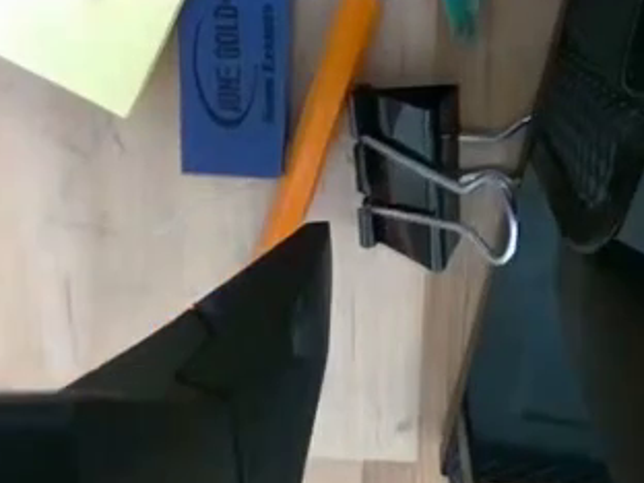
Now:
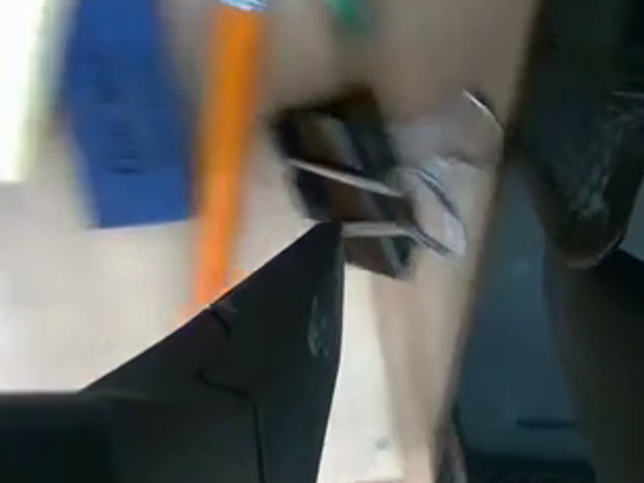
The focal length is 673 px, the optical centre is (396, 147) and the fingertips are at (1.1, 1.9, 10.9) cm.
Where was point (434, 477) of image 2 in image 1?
[441, 463]
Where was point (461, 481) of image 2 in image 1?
[465, 469]
